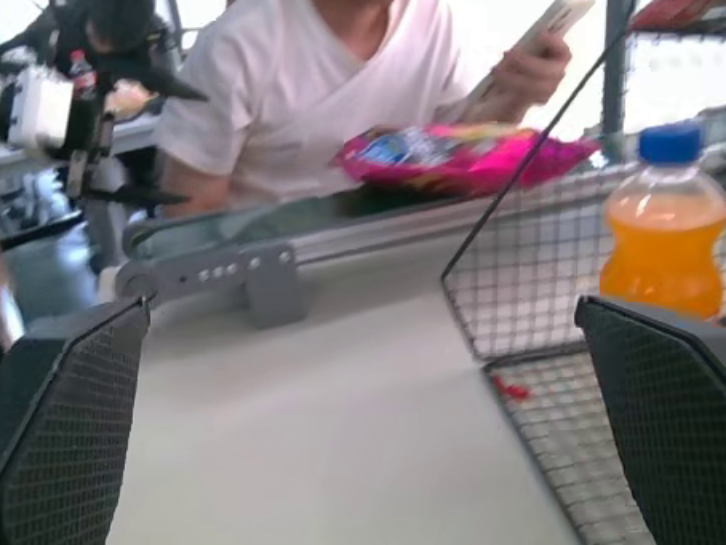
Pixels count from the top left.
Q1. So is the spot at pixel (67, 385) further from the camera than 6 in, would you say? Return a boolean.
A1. False

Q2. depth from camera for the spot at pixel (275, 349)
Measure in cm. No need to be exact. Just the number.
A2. 46

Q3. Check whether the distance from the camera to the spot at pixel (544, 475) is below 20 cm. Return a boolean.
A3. False

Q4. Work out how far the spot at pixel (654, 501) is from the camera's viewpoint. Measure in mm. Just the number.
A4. 84

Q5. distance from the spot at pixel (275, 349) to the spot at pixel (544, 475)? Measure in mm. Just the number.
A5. 214

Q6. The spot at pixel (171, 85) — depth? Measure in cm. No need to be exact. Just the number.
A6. 48

